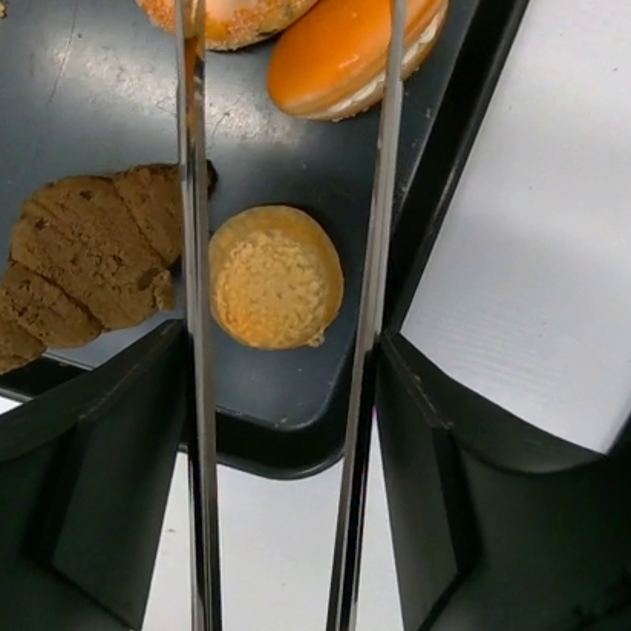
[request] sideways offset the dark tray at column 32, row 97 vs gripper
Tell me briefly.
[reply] Best guess: 12.3 cm left.
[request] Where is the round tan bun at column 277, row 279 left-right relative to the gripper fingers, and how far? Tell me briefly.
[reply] Just about 0.6 cm left.
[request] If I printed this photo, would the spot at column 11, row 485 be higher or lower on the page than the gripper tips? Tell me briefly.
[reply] In the photo, the spot at column 11, row 485 appears lower than the gripper tips.
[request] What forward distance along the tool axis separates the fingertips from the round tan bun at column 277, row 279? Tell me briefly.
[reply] About 8.1 cm along the axis.
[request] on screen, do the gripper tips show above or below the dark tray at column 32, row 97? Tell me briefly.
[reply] The gripper tips appear below the dark tray at column 32, row 97 in the picture.
